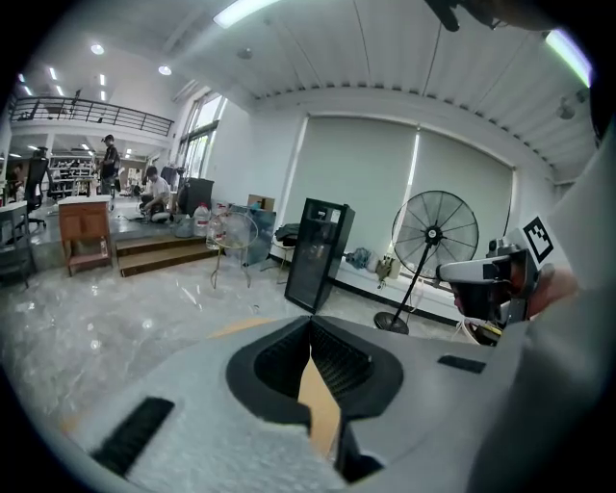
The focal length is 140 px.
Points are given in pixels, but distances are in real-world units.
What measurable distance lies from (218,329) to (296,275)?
0.83 m

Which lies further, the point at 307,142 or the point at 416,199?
the point at 307,142

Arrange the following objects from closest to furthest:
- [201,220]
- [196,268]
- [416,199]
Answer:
[416,199] < [196,268] < [201,220]

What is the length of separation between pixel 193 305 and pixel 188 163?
5395 mm

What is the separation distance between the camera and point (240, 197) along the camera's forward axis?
2.63 m

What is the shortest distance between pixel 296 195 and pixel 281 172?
45.9 cm

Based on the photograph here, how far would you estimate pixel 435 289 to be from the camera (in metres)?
1.67

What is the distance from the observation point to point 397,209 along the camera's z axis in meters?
1.82

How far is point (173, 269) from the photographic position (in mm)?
1391

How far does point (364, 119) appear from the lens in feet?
5.80

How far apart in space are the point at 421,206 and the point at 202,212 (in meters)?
2.93

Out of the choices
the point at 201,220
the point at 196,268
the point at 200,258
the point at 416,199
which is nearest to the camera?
the point at 416,199

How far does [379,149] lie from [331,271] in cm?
187.8

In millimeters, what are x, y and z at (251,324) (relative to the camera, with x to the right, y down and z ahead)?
(-243, 340, 558)

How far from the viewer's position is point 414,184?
1.67m

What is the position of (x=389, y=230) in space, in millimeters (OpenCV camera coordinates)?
(1149, -206, 1900)

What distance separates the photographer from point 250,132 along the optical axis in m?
2.36

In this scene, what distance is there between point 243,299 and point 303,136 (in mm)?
2635

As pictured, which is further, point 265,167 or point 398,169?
point 265,167

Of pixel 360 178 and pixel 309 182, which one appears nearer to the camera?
pixel 360 178

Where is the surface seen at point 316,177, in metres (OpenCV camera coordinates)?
(0.128, -1.076, 2.191)

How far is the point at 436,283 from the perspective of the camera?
1.73 meters

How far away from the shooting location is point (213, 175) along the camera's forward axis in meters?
2.92
